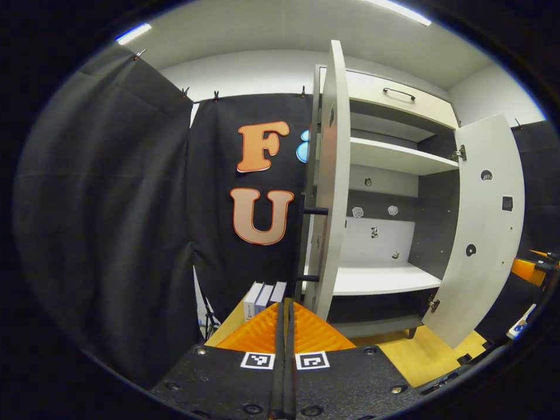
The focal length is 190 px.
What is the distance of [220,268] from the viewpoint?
20.32 inches

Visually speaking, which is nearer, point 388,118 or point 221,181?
point 388,118

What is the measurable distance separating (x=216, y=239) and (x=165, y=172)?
0.831 ft

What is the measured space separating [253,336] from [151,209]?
1.369 ft

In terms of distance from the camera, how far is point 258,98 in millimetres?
465

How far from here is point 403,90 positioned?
196mm

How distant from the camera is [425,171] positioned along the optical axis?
0.947ft

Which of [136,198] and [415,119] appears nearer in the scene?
[415,119]

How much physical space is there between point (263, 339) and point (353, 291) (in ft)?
0.675

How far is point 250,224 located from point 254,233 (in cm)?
3.0

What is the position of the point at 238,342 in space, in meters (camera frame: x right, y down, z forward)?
(-0.023, 0.078, 0.072)

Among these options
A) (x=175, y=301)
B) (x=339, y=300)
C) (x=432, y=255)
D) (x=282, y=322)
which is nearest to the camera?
(x=282, y=322)

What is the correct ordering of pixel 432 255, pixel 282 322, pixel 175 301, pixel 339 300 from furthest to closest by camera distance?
pixel 175 301, pixel 339 300, pixel 432 255, pixel 282 322

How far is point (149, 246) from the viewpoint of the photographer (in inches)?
14.04

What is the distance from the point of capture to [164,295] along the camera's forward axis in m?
0.386

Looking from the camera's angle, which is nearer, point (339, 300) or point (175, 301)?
point (339, 300)

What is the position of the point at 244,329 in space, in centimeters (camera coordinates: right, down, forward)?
(-2.2, 7.8, 8.6)

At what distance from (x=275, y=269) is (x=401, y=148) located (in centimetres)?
45.3

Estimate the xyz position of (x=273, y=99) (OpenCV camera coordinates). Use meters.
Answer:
(-0.024, -0.370, 0.461)

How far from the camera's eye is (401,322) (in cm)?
24.1

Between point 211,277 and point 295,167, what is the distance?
443 millimetres

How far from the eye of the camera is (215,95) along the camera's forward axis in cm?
47.2

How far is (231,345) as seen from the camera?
69mm
